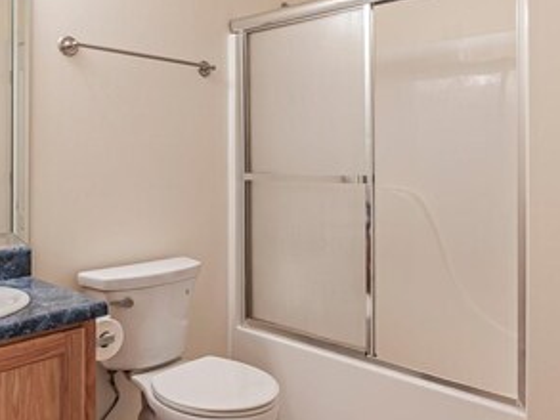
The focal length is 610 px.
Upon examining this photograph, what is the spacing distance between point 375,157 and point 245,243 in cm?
81

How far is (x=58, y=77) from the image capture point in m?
2.26

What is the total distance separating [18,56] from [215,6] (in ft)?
3.03

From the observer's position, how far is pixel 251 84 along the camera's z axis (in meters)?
2.81

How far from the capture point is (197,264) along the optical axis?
249 centimetres

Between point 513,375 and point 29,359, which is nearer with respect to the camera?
point 29,359

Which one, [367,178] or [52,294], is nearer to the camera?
[52,294]

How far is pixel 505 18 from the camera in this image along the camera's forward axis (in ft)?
7.57

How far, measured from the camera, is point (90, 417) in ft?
6.01

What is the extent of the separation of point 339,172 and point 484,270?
2.29 ft

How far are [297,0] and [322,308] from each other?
163 centimetres

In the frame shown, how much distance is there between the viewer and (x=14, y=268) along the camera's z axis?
216 centimetres

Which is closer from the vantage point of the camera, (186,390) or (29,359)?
(29,359)

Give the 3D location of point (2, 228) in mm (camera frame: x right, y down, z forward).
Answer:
(-911, 51, 2164)

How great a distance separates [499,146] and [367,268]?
0.71 meters

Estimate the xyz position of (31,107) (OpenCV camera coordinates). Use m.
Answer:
(-0.85, -0.36, 2.20)

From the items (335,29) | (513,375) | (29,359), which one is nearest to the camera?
(29,359)

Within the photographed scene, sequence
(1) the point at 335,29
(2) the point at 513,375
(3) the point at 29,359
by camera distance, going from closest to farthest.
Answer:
(3) the point at 29,359, (2) the point at 513,375, (1) the point at 335,29

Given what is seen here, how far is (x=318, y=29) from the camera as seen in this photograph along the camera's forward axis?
252 cm

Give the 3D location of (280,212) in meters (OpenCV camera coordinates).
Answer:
(0.01, 0.01, 2.76)

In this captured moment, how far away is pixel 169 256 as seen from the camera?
8.67ft

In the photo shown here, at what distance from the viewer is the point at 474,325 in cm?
239

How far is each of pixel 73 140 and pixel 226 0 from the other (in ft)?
3.23
